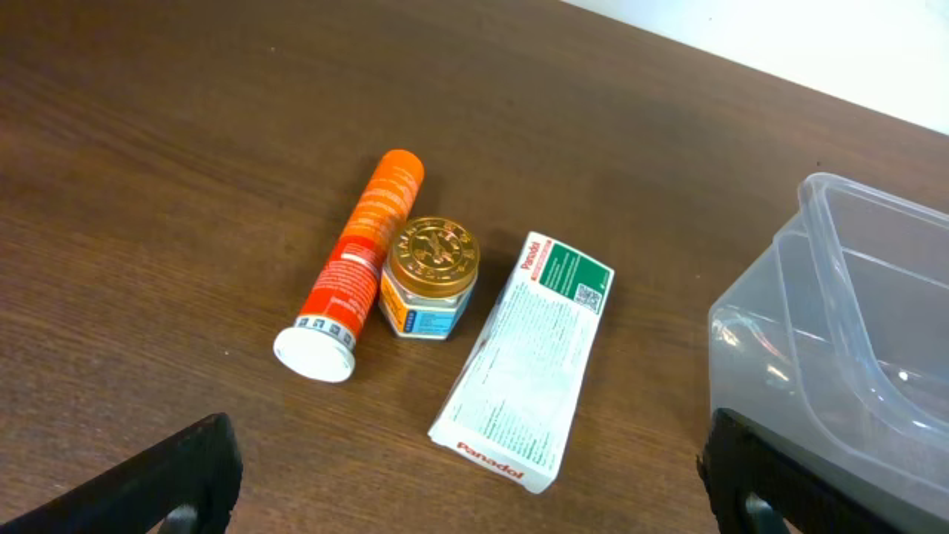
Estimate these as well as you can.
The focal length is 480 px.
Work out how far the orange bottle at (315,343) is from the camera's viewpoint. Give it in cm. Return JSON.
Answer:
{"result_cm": 19.7}
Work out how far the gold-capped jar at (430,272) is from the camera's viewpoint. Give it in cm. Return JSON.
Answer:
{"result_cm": 20.4}
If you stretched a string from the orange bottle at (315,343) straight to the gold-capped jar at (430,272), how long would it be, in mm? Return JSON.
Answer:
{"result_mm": 55}
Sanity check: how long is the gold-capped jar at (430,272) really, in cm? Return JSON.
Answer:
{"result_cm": 5.7}
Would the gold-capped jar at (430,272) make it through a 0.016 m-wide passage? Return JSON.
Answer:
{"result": false}
